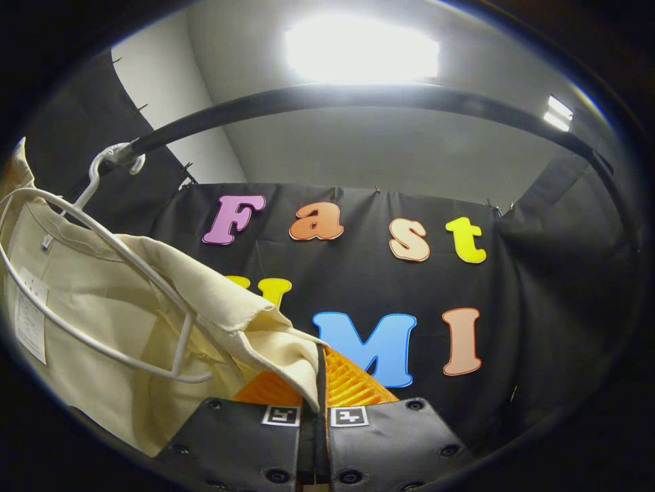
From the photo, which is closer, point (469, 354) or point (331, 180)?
point (469, 354)

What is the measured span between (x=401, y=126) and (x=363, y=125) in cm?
38.1

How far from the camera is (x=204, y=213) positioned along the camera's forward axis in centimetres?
98.2

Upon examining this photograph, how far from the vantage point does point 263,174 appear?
8.396 feet

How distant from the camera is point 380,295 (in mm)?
724

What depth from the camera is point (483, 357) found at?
1.717ft

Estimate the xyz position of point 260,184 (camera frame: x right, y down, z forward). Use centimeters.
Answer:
(-36.0, -38.6, 111.4)

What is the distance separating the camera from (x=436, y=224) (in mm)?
923

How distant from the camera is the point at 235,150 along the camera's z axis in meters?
2.245

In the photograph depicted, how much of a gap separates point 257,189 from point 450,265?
3.324 feet

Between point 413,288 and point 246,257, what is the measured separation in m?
0.659

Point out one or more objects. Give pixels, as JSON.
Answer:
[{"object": "black rail", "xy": [355, 96]}]

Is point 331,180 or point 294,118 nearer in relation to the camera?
point 294,118

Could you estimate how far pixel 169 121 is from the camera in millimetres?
1204

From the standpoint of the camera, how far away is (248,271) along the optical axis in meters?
0.800

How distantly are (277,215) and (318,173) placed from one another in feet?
5.580

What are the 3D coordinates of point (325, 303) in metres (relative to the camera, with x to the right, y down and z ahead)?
(-0.004, 0.221, 0.716)

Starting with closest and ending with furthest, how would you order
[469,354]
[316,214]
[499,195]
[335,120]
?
1. [469,354]
2. [316,214]
3. [335,120]
4. [499,195]
